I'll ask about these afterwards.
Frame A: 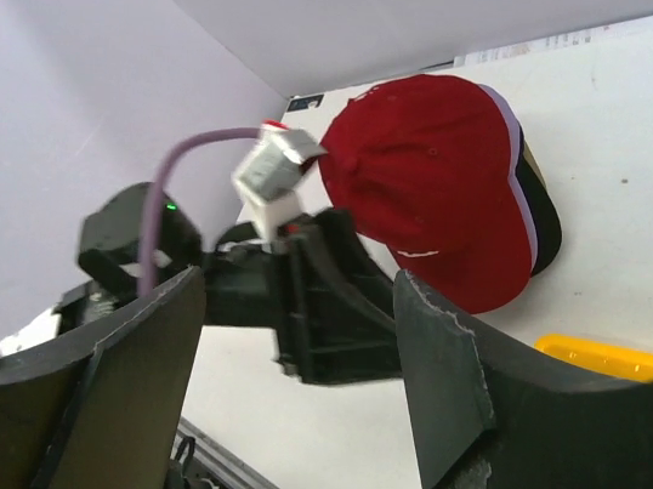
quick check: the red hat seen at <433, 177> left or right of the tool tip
Right for the red hat seen at <433, 177>.
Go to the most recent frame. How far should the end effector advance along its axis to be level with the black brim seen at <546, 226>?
9.3 inches in the pointing direction.
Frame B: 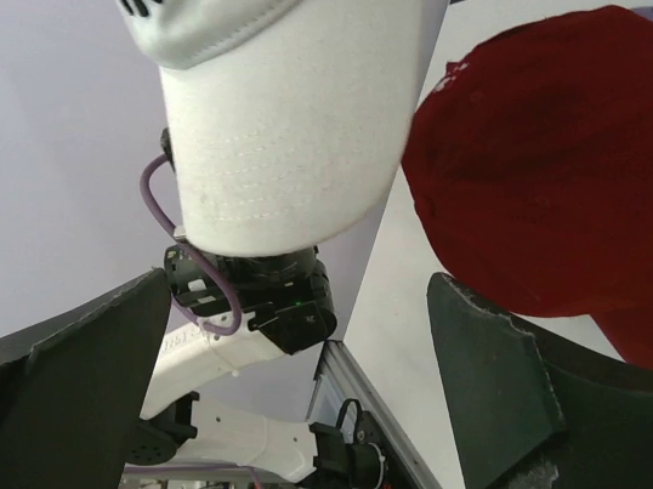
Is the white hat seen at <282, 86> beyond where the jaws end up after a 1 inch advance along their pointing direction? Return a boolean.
True
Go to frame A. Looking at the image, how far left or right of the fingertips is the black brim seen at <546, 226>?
Looks like 9.7 inches to the right.
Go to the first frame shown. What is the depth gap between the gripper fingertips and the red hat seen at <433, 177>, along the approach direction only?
8.6 inches from the fingertips.
